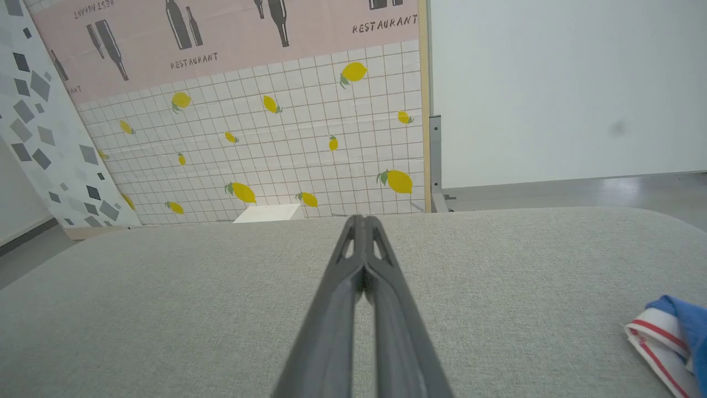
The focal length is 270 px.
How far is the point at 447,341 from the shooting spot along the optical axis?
220 millimetres

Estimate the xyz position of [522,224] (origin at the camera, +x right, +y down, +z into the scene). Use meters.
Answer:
(0.224, 0.035, 0.359)

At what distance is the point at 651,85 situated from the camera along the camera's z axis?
0.836m

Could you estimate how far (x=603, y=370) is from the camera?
0.183 m

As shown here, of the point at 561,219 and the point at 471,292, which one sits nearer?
the point at 471,292

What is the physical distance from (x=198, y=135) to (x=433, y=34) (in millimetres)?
862

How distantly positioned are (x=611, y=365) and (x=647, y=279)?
4.82 inches

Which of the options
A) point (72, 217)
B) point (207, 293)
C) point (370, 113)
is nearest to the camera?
point (207, 293)

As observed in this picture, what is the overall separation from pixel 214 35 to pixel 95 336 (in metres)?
0.827

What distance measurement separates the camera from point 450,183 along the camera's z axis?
3.578ft

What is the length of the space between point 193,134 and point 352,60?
617mm

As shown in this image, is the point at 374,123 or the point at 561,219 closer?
the point at 561,219

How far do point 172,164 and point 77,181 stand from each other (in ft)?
1.744

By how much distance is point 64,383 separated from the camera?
0.764 ft

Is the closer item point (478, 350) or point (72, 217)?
point (478, 350)

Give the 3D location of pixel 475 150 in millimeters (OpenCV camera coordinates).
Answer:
(455, -177, 1018)

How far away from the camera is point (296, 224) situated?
0.452m

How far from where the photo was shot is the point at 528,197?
106.5cm

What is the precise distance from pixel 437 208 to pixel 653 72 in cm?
80.9

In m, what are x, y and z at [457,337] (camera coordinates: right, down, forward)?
(0.085, 0.115, 0.222)

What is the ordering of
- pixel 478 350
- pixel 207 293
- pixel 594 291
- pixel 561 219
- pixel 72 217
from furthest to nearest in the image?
1. pixel 72 217
2. pixel 561 219
3. pixel 207 293
4. pixel 594 291
5. pixel 478 350

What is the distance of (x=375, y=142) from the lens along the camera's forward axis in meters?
0.869

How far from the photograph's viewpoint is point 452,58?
2.936ft
